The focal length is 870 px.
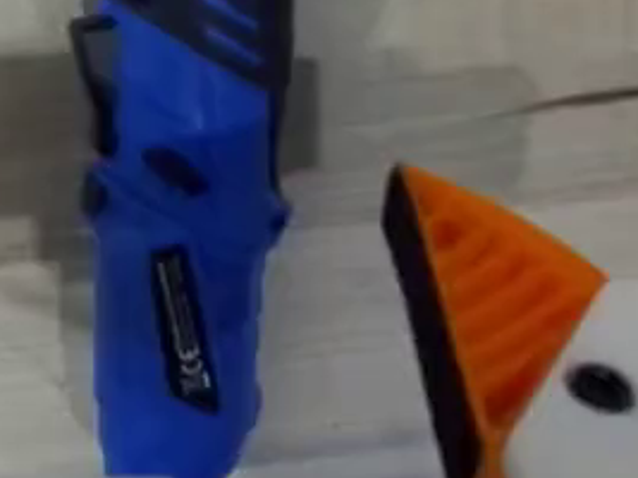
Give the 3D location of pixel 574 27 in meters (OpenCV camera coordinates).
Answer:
(0.072, -0.061, 0.262)

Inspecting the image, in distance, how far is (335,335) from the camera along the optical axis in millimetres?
290

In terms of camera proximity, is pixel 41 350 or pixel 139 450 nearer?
pixel 139 450

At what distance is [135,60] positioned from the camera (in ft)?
0.649

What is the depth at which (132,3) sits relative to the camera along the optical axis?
0.193 m

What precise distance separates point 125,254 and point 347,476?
14.1 cm

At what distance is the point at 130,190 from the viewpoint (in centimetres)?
20.9

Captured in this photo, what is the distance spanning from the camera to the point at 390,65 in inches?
9.94

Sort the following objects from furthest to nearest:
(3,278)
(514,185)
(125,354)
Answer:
(514,185) → (3,278) → (125,354)

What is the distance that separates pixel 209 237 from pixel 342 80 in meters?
0.066

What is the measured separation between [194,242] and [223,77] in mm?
42

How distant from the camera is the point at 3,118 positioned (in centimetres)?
22.9

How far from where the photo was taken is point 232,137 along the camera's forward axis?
0.208 metres

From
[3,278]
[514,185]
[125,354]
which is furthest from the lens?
[514,185]

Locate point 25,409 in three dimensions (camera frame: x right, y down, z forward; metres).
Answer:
(-0.093, 0.055, 0.273)

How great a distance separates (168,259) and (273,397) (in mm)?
95

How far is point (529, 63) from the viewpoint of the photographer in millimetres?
263

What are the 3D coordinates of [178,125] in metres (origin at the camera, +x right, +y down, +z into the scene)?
(-0.033, -0.027, 0.203)

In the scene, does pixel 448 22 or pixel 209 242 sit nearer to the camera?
pixel 209 242

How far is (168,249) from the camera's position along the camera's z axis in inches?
8.42

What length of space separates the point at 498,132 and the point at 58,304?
0.463 feet

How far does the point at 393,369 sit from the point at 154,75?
144mm

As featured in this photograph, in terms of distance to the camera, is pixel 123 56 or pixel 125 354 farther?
pixel 125 354
